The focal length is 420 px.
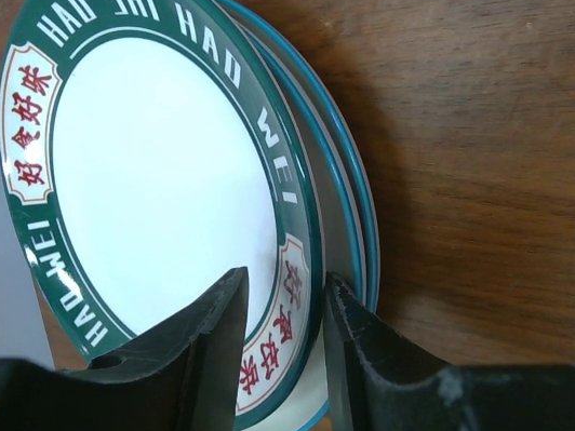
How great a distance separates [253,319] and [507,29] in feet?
0.434

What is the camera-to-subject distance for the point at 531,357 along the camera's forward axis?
0.137 m

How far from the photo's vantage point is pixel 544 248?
0.126m

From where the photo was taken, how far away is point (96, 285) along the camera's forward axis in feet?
0.783

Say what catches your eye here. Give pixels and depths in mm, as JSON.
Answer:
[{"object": "dark-green lettered plate", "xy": [150, 176], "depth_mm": 191}]

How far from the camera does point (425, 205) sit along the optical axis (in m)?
0.145

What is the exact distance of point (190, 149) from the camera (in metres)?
0.172

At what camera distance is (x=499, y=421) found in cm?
3.0

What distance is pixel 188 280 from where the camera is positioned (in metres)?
0.197

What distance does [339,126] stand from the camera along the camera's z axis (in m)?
0.132

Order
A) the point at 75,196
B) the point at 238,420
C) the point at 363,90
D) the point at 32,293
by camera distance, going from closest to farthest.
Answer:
1. the point at 363,90
2. the point at 238,420
3. the point at 75,196
4. the point at 32,293

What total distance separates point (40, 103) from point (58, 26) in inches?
1.80

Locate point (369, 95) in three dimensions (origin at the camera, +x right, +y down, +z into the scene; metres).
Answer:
(0.029, -0.042, 0.146)

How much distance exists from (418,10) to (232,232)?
105 mm

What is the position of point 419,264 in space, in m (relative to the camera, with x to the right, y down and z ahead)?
(0.048, 0.018, 0.152)

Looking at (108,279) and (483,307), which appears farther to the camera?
(108,279)

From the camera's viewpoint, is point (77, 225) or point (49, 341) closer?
point (77, 225)

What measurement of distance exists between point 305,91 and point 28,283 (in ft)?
1.154
